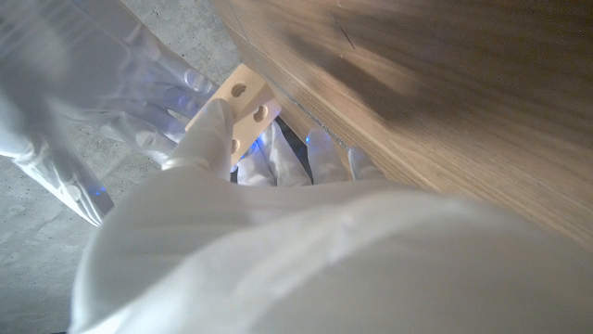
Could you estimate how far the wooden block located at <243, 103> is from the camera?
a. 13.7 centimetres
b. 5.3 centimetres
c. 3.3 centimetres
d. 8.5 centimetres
a
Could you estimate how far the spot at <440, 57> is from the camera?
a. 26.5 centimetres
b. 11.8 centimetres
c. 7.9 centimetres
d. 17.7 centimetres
b
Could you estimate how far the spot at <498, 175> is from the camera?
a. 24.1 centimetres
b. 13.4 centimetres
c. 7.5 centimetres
b
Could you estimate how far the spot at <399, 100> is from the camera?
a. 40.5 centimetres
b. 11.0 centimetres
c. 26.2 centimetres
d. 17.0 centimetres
d
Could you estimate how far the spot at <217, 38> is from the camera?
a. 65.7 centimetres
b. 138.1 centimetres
a
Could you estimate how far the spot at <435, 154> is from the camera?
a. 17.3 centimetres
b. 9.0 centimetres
a
